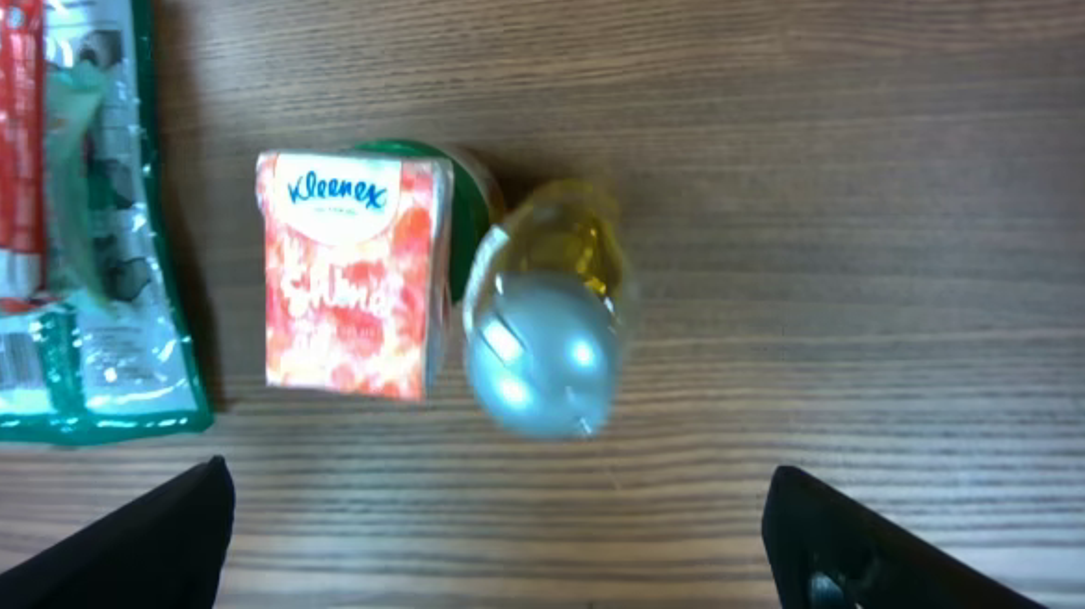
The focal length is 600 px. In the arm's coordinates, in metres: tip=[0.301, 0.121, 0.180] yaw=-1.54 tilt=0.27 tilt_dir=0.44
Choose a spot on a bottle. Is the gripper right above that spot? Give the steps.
Bottle: pixel (550, 286)
Spot straight below the gripper: (512, 421)
Error right in the image: about 0.007 m
Error up in the image: about 0.027 m
Image right, in the arm's axes = (cos(yaw), sin(yaw)) = (cos(-1.54), sin(-1.54)) = (0.031, -1.000)
Image up, in the arm's axes = (-sin(yaw), cos(yaw)) = (1.000, 0.031)
Move = error right * image right + error up * image up = 0.007 * (0.031, -1.000) + 0.027 * (1.000, 0.031) = (0.027, -0.006) m
New position = tip + move = (0.301, 0.121) + (0.027, -0.006) = (0.328, 0.115) m
Distance to move = sqrt(0.027^2 + (-0.006)^2) = 0.028 m
Lined up (within 0.02 m)? 0.028 >= 0.02, so no
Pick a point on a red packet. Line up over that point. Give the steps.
Red packet: pixel (357, 207)
Spot straight below the gripper: (512, 421)
Error right in the image: about -0.050 m
Error up in the image: about 0.039 m
Image right, in the arm's axes = (cos(yaw), sin(yaw)) = (cos(-1.54), sin(-1.54)) = (0.031, -1.000)
Image up, in the arm's axes = (-sin(yaw), cos(yaw)) = (1.000, 0.031)
Move = error right * image right + error up * image up = -0.050 * (0.031, -1.000) + 0.039 * (1.000, 0.031) = (0.037, 0.051) m
New position = tip + move = (0.301, 0.121) + (0.037, 0.051) = (0.338, 0.172) m
Distance to move = sqrt(0.037^2 + 0.051^2) = 0.063 m
Lined up before moving (within 0.02 m)? 0.063 >= 0.02, so no
